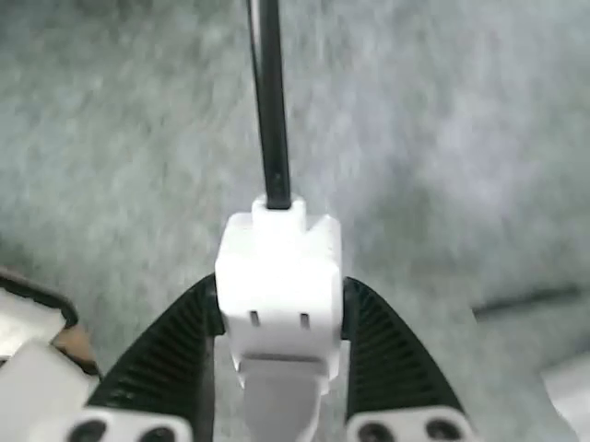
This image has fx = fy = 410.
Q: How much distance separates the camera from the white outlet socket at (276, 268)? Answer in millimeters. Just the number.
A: 108
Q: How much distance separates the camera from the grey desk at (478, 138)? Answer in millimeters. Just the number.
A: 146
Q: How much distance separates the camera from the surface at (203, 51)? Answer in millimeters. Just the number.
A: 142
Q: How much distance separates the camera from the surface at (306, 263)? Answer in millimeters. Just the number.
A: 108
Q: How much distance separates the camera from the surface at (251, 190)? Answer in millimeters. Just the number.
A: 171
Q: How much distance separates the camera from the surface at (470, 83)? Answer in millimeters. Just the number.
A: 137
